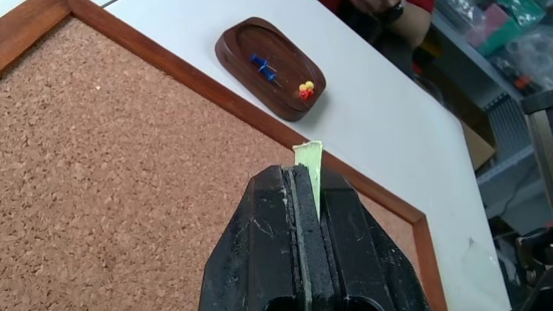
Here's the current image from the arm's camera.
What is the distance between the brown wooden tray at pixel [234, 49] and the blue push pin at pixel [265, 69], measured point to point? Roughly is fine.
roughly 28 mm
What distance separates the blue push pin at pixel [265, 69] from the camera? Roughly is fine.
roughly 302 mm
